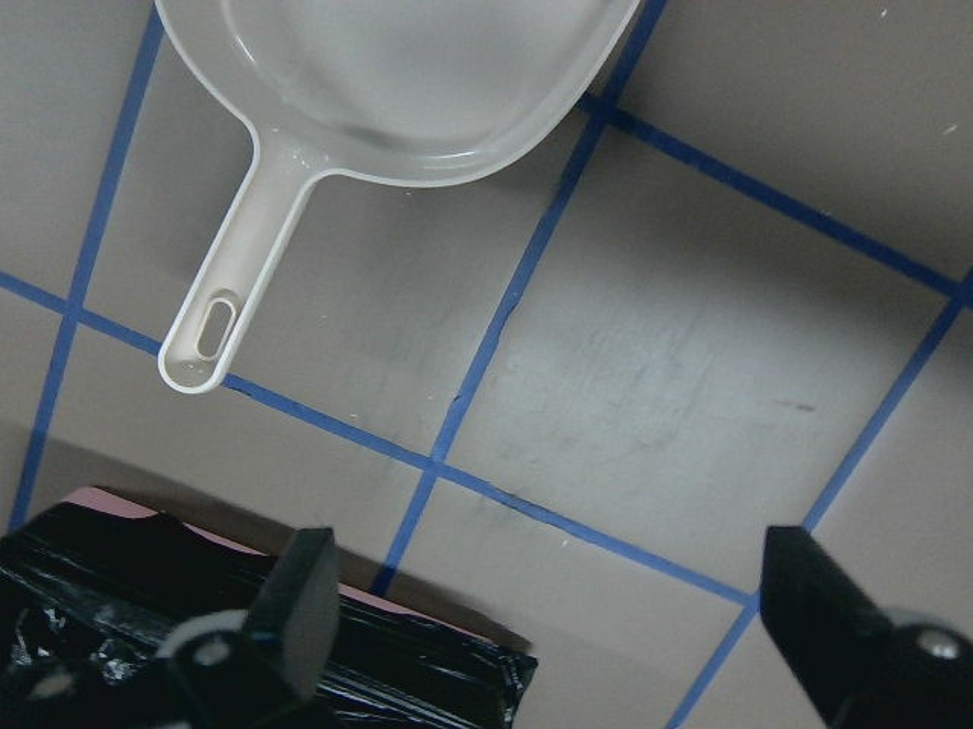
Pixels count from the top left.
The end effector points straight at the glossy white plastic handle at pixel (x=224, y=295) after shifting 14.8 centimeters to the left and 3.2 centimeters up.
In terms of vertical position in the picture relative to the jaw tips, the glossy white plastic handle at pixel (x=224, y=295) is further up.
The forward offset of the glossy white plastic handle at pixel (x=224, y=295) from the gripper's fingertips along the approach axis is 19.1 centimeters.
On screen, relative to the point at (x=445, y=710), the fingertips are higher.
